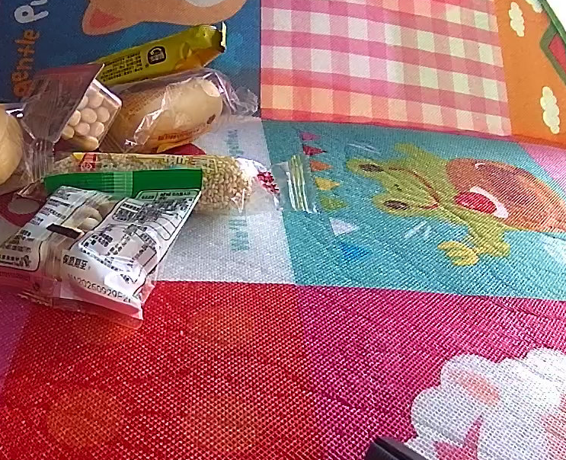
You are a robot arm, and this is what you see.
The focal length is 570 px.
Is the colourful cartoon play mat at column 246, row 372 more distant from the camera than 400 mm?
no

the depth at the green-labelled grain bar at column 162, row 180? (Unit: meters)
Its depth is about 0.235 m.

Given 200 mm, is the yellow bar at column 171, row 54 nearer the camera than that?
no

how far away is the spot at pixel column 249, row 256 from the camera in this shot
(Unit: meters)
Looks like 0.243 m.

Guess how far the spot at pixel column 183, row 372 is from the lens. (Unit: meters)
Looks like 0.179 m.

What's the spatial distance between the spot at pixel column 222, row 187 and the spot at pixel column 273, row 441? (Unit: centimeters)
The distance is about 12.3 cm.

